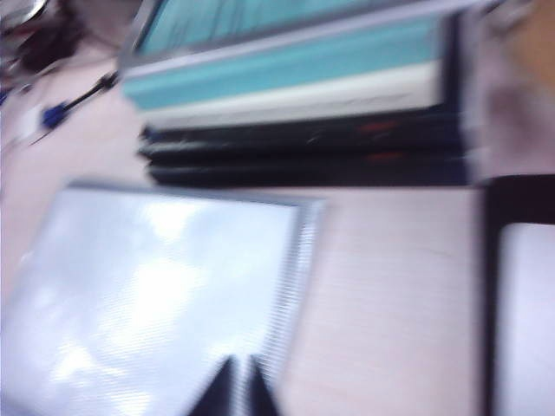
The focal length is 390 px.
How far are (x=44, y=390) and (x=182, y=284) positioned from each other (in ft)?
0.511

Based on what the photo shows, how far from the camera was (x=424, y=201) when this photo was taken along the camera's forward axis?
0.911 ft

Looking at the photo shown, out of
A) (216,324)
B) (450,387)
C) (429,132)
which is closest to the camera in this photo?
(450,387)

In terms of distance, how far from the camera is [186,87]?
1.026ft

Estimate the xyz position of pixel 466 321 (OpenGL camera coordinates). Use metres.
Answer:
(0.108, -0.067, -0.232)

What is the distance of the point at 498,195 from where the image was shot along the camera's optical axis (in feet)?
0.839

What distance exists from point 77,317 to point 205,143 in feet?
0.662

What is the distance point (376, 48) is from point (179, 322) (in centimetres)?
24.7

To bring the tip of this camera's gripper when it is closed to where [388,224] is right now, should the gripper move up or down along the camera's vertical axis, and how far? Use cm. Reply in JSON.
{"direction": "up", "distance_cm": 2.5}

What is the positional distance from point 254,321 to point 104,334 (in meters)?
0.147

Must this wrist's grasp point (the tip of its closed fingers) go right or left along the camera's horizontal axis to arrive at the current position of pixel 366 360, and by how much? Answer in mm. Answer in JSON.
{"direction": "right", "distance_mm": 61}

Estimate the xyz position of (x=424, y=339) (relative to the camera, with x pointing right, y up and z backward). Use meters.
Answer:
(0.085, -0.079, -0.237)

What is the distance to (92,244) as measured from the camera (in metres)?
0.406

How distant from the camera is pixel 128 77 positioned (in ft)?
1.093

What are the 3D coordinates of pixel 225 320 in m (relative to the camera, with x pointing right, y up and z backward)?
(-0.043, -0.086, -0.299)

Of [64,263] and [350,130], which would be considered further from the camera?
[64,263]

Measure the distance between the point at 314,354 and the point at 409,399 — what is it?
0.063m

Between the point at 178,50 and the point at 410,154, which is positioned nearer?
the point at 410,154

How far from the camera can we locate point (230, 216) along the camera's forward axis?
0.344m

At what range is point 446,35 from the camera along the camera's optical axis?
0.806 ft

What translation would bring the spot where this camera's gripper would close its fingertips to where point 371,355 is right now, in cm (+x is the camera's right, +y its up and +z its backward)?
(6.4, -5.5, -14.9)

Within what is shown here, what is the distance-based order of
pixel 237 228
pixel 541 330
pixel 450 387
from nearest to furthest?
1. pixel 541 330
2. pixel 450 387
3. pixel 237 228

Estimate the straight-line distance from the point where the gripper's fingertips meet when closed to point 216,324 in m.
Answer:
0.215

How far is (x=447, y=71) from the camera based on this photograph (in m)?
0.257

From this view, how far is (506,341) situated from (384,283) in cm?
8.0

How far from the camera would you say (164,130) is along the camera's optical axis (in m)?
0.363
